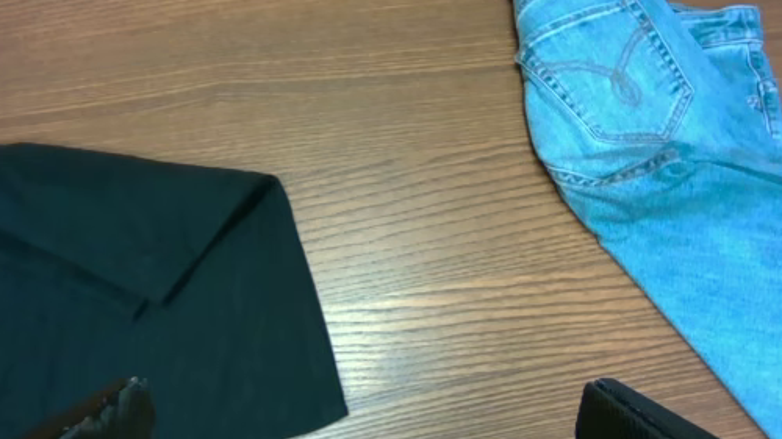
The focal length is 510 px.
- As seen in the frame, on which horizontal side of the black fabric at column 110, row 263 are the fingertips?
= right
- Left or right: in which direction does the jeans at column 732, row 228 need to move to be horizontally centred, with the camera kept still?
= left
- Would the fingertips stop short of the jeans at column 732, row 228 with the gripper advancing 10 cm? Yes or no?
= Yes.
